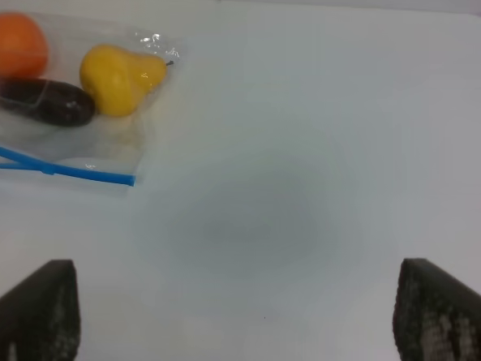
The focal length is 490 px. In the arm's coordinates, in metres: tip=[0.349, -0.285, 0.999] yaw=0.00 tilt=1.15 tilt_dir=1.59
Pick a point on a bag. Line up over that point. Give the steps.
Bag: at (60, 102)
Where the gripper would land: below the picture
Error right in the picture ≈ -0.167 m
Error up in the picture ≈ 0.344 m
Picture right, in the arm's axes = (cos(yaw), sin(yaw)) = (cos(0.00), sin(0.00)) = (1.000, 0.000)
Picture up, in the arm's axes = (-sin(yaw), cos(yaw)) = (0.000, 1.000)
Move = error right × picture right + error up × picture up = -0.167 × (1.000, 0.000) + 0.344 × (0.000, 1.000) = (-0.167, 0.344) m
Target = tip + move = (0.349, -0.285) + (-0.167, 0.344) = (0.182, 0.059) m
Length of the move = √((-0.167)² + 0.344²) = 0.382 m
Already lined up (within 0.02 m)? 0.382 ≥ 0.02, so no
